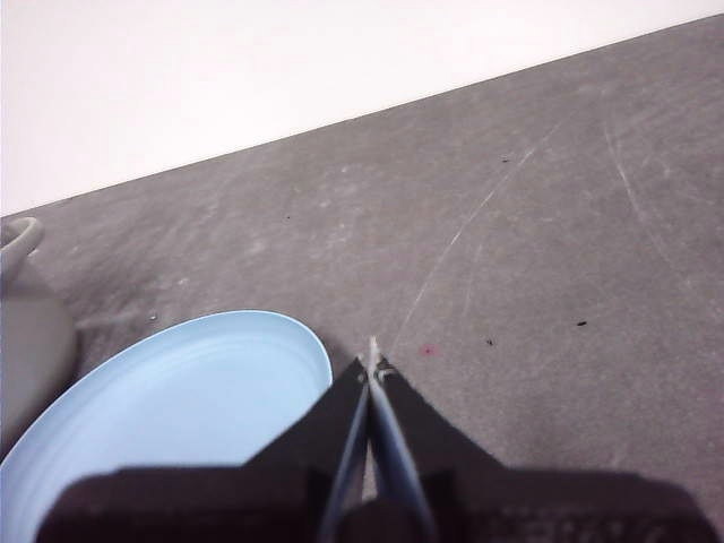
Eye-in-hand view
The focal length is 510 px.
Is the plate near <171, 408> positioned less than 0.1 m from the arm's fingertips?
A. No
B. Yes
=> A.
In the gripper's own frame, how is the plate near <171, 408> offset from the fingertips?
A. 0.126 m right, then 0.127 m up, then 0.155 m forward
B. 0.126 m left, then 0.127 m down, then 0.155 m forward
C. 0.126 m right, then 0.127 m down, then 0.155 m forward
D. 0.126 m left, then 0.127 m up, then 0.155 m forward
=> B.
